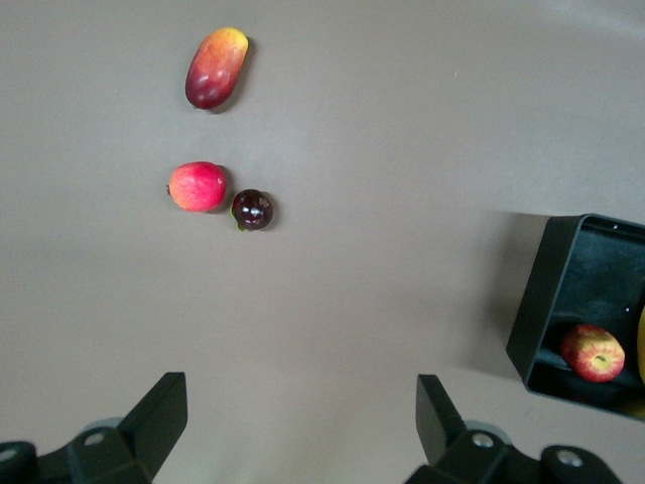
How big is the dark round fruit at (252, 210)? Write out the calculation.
True span ≈ 6.1 cm
Endpoints: (242, 190), (261, 228)
Apparent span = √((261 − 242)² + (228 − 190)²) = 42 px
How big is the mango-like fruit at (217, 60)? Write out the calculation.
True span ≈ 11.7 cm
Endpoints: (199, 107), (231, 27)
Apparent span = √((231 − 199)² + (107 − 27)²) = 86 px
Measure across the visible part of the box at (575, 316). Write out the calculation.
True span ≈ 24.9 cm
Endpoints: (575, 216), (575, 402)
Apparent span = 402 − 216 = 186 px
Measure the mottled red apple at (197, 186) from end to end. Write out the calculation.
True span ≈ 8.0 cm
Endpoints: (167, 186), (225, 186)
Apparent span = 225 − 167 = 58 px
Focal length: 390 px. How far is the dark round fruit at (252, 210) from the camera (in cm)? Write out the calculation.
Depth = focal length × true span ÷ apparent span = 390 × 6.1 ÷ 42 = 56.6 cm
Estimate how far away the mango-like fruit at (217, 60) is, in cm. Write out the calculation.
Depth = focal length × true span ÷ apparent span = 390 × 11.7 ÷ 86 = 53.1 cm
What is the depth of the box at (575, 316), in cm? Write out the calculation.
Depth = focal length × true span ÷ apparent span = 390 × 24.9 ÷ 186 = 52.2 cm
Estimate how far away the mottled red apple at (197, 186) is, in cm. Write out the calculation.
Depth = focal length × true span ÷ apparent span = 390 × 8.0 ÷ 58 = 53.8 cm
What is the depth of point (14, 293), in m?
0.677
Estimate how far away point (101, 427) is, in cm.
11.1
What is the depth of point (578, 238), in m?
0.565
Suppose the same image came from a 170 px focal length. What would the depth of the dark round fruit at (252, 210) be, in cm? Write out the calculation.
Depth = focal length × true span ÷ apparent span = 170 × 6.1 ÷ 42 = 24.7 cm
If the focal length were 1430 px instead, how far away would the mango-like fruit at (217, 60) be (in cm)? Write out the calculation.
Depth = focal length × true span ÷ apparent span = 1430 × 11.7 ÷ 86 = 194.5 cm
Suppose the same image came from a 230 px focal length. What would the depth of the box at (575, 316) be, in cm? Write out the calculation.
Depth = focal length × true span ÷ apparent span = 230 × 24.9 ÷ 186 = 30.8 cm
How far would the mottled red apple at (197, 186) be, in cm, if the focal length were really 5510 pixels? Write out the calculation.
Depth = focal length × true span ÷ apparent span = 5510 × 8.0 ÷ 58 = 760.0 cm
